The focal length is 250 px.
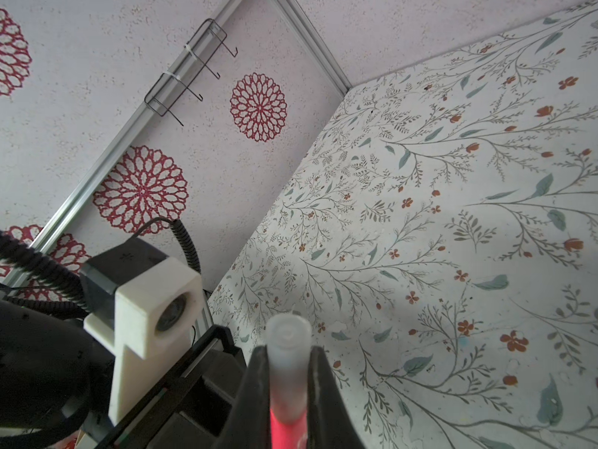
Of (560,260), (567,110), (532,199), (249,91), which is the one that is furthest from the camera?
(249,91)

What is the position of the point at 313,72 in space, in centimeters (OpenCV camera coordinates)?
(4.1, -43.7, 75.7)

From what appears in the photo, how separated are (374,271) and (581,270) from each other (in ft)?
0.618

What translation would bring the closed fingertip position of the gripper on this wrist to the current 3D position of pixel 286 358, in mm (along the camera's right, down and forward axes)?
(1, -9, -16)

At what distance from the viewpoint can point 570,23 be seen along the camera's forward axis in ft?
1.120

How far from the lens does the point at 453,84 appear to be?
1.430 feet

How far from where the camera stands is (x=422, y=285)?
0.970 feet

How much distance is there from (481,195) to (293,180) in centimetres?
45.0

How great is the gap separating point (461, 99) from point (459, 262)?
0.273 meters

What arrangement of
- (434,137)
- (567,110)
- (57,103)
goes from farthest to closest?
(57,103) > (434,137) > (567,110)

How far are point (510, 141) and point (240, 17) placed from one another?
653 millimetres

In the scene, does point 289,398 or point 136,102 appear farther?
point 136,102

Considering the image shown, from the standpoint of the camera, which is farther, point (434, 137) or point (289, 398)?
point (434, 137)

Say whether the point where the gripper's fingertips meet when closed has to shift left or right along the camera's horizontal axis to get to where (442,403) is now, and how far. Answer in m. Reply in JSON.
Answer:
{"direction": "right", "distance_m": 0.131}

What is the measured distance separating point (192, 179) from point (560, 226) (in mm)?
680

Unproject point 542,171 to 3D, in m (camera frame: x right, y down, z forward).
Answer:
(0.255, -0.052, 0.271)

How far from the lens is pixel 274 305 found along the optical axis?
1.513 feet

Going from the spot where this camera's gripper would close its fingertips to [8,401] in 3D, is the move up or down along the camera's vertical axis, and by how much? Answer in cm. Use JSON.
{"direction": "down", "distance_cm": 4.0}

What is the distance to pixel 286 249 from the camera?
531 mm

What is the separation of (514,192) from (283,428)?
33.2 cm

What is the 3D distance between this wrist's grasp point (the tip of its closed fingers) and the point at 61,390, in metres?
0.158

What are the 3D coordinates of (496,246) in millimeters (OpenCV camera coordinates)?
(201, 21, 264)

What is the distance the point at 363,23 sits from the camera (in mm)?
599

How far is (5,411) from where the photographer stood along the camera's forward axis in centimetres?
13.1

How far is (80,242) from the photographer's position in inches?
22.35

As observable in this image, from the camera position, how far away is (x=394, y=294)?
31.4 centimetres

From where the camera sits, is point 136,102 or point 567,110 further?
point 136,102
